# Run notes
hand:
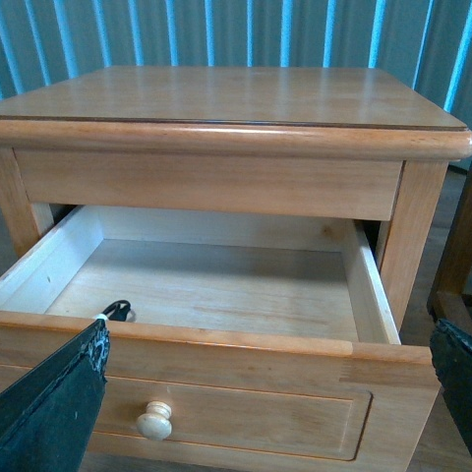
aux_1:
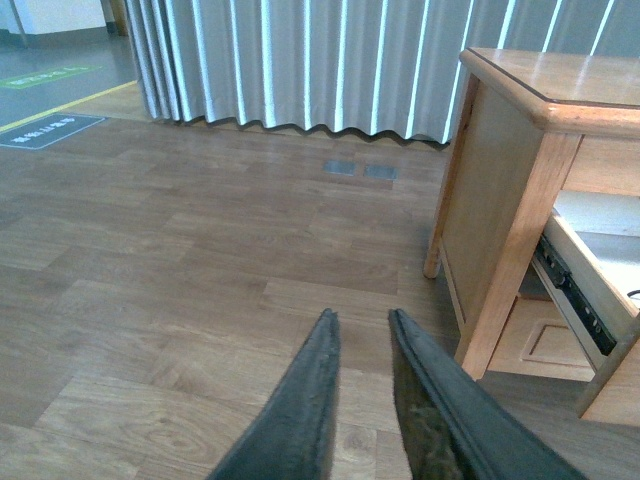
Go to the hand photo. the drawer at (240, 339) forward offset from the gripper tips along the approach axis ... 10.5 cm
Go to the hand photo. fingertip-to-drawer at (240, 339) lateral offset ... 0.2 cm to the left
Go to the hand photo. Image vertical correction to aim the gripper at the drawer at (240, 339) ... down
